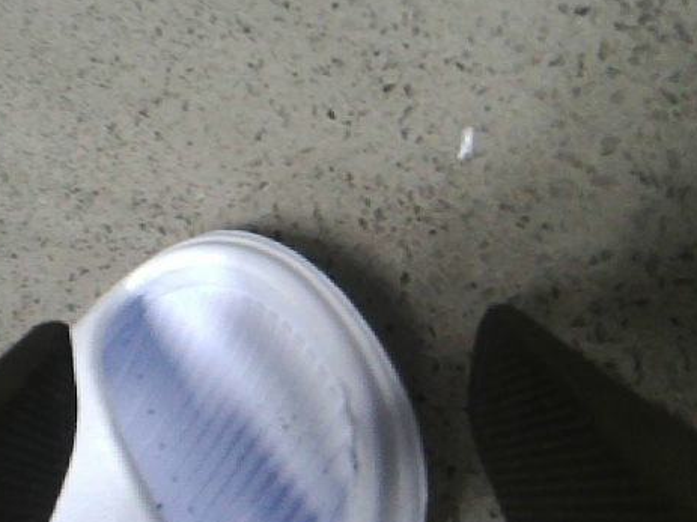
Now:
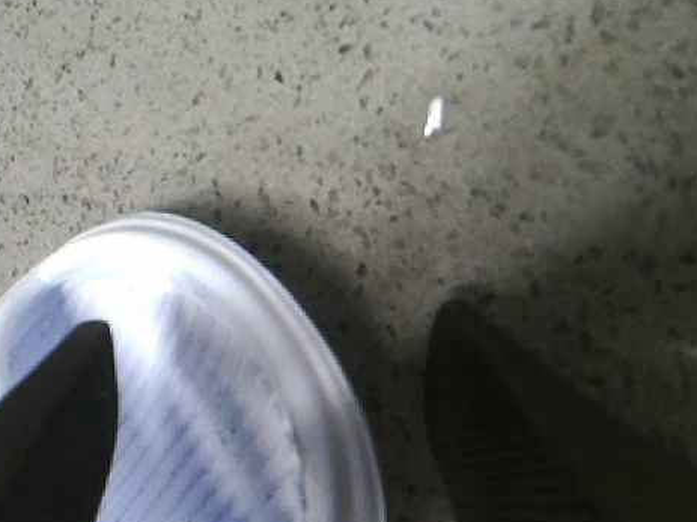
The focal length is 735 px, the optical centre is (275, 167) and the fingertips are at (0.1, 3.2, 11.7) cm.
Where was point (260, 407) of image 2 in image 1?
[318, 391]
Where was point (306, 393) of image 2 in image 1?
[359, 381]
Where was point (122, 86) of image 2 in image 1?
[194, 127]
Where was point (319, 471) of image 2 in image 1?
[369, 448]
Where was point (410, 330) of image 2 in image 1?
[448, 329]
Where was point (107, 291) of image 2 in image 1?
[184, 299]
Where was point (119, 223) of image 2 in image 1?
[193, 240]
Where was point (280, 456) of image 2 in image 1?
[335, 433]
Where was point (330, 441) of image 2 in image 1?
[379, 422]
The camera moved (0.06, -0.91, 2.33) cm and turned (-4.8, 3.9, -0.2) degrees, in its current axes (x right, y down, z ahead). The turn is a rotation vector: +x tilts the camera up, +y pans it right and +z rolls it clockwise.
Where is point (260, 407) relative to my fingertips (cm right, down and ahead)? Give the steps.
Same point in image 1: (318, 391)
Lens distortion: small
With the camera's turn undone = (318, 391) rotated by (4.8, -3.9, 0.2) degrees = (267, 325)
Disparity in y = 325 - 407 = -82 px
Pixels from centre = 325 - 167 = 158 px
Depth = (focal length * move down - pixels from centre * move ahead) / disparity = (735 * (-0.91) - 158 * 2.33) / (-82) = (-668.85 - 368.14) / (-82) = -1036.99 / (-82) = 12.6 cm
Right of the camera = (x - centre x) * depth / focal length = (260 - 275) * 12.6 / 735 = -0.3 cm
Down from the camera = (y - centre y) * depth / focal length = (407 - 167) * 12.6 / 735 = 4.1 cm
From the fingertips = (right, down, depth) - fingertips = (-0.3, 4.1, 12.6) - (0.1, 3.2, 11.7) = (-0.4, 0.9, 0.9) cm
Is that point where the fingertips would close? maybe
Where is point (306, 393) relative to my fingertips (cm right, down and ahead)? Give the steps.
Same point in image 1: (359, 381)
Lens distortion: small
With the camera's turn undone = (359, 381) rotated by (4.8, -3.9, 0.2) degrees = (307, 315)
Disparity in y = 315 - 393 = -78 px
Pixels from centre = 315 - 167 = 148 px
Depth = (focal length * move down - pixels from centre * move ahead) / disparity = (735 * (-0.91) - 148 * 2.33) / (-78) = (-668.85 - 344.84) / (-78) = -1013.69 / (-78) = 13.0 cm
Right of the camera = (x - centre x) * depth / focal length = (306 - 275) * 13.0 / 735 = 0.5 cm
Down from the camera = (y - centre y) * depth / focal length = (393 - 167) * 13.0 / 735 = 4.0 cm
From the fingertips = (right, down, depth) - fingertips = (0.5, 4.0, 13.0) - (0.1, 3.2, 11.7) = (0.4, 0.8, 1.3) cm
Is that point where the fingertips would close? maybe
